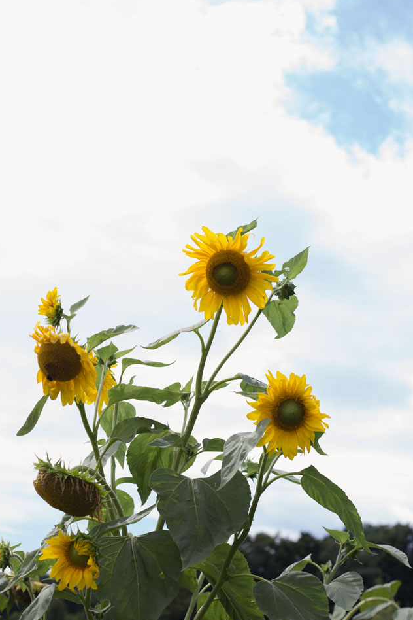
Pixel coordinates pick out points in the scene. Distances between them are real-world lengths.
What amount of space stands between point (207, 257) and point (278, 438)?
0.35 meters

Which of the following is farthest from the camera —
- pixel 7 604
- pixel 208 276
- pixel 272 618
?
pixel 7 604

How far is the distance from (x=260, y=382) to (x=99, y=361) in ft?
1.19

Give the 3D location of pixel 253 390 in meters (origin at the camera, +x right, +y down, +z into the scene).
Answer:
(0.09, 0.16, 1.21)

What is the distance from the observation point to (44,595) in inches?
40.9

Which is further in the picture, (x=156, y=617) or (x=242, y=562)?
(x=242, y=562)

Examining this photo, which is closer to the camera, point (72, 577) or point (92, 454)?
point (72, 577)

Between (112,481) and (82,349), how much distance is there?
288 millimetres

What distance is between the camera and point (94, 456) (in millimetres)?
1239

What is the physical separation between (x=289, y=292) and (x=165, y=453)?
1.31 ft

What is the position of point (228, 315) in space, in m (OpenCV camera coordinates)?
(0.04, 0.01, 1.16)

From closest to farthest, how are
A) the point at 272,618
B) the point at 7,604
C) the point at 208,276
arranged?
1. the point at 272,618
2. the point at 208,276
3. the point at 7,604

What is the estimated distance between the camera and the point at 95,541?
3.23 ft

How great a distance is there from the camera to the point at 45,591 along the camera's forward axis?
3.45 ft

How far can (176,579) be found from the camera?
3.21ft

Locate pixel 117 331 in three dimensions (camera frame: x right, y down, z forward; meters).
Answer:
(-0.17, 0.04, 1.17)

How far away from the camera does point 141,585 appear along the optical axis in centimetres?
97

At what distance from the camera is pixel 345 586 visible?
1.23m

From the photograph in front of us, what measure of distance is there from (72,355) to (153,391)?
17 cm

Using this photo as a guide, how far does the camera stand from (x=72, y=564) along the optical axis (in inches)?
39.2

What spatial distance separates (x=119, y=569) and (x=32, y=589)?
358mm

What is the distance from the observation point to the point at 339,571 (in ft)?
16.0
